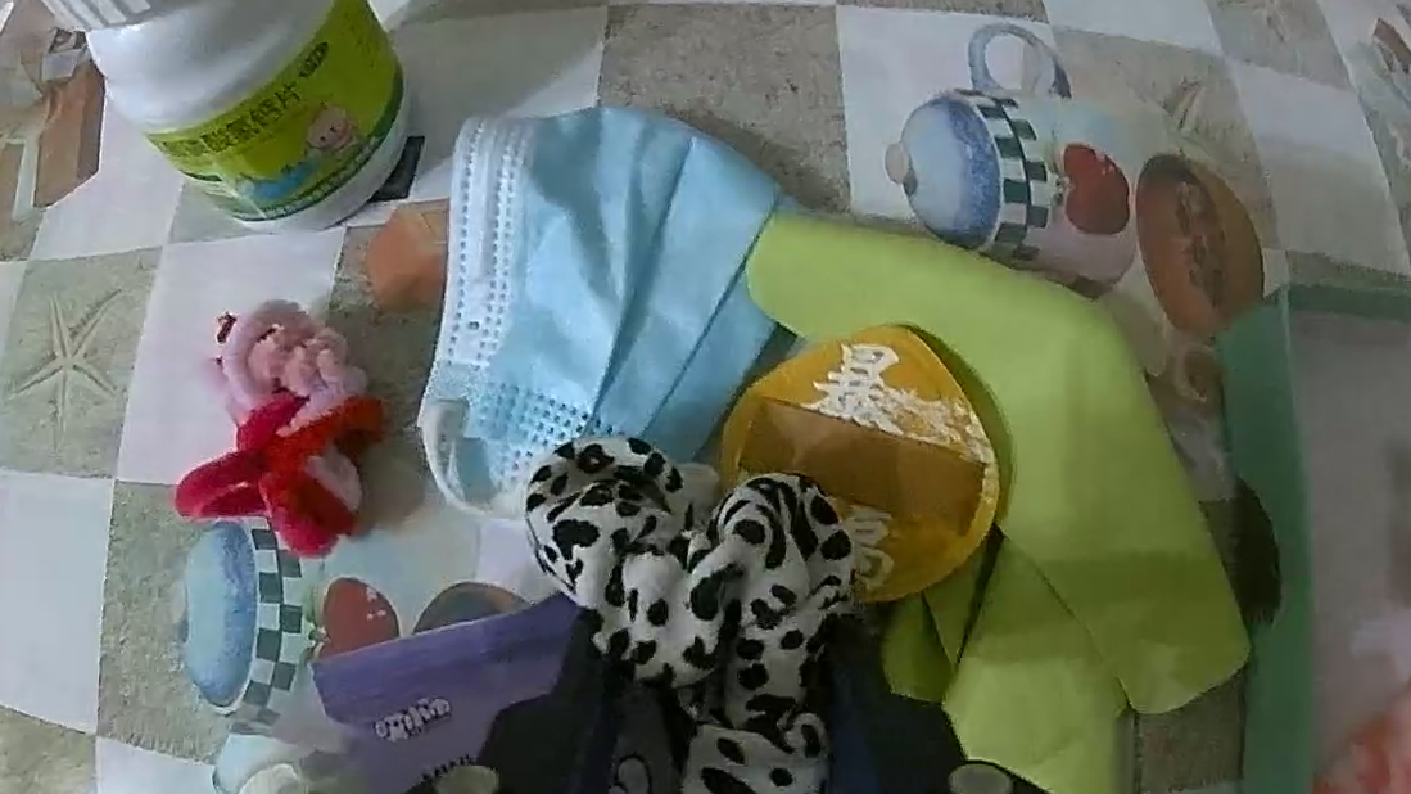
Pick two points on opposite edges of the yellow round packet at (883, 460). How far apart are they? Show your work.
Real size ≈ 5.1 cm
Edges: (775, 370), (980, 542)
Size in the image = √((980 − 775)² + (542 − 370)²) = 268 px
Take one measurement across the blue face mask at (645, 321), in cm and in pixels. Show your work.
Real size ≈ 6.9 cm
Edges: (446, 296), (769, 337)
Size in the image = √((769 − 446)² + (337 − 296)²) = 326 px
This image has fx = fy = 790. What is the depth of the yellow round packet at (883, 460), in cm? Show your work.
Distance from the camera = focal length × real size ÷ size in the image = 790 × 5.1 ÷ 268 = 15.0 cm
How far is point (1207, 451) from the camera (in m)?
0.161
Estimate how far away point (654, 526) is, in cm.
11.4
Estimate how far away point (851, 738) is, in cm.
9.4
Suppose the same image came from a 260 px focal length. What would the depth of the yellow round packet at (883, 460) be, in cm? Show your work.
Distance from the camera = focal length × real size ÷ size in the image = 260 × 5.1 ÷ 268 = 4.9 cm
